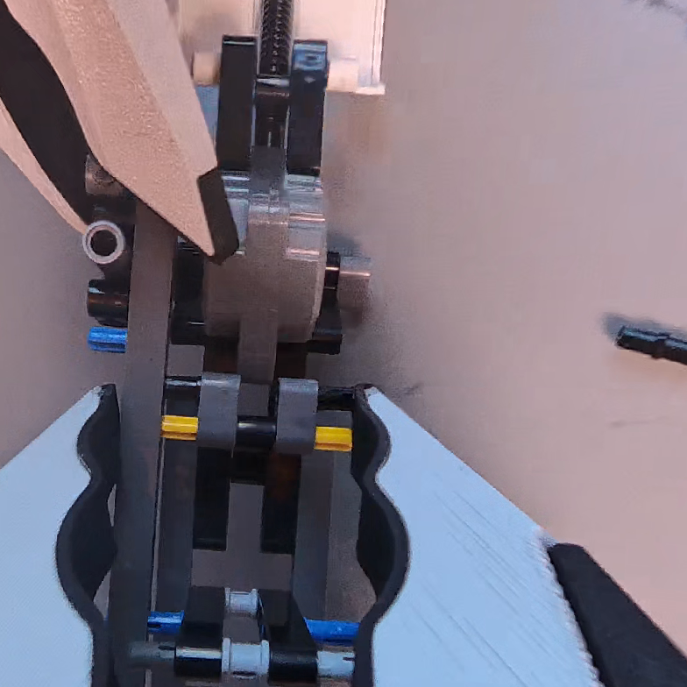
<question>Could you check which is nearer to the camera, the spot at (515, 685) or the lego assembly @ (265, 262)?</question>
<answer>The spot at (515, 685).</answer>
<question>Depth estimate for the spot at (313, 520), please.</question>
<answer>Approximately 15.0 cm.</answer>
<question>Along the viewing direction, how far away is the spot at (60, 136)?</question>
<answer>Approximately 14.7 cm.</answer>
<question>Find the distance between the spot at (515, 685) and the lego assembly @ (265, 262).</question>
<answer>Approximately 9.0 cm.</answer>
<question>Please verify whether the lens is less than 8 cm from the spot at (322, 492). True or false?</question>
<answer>False.</answer>
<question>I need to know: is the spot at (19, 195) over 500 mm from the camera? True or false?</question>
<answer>False.</answer>
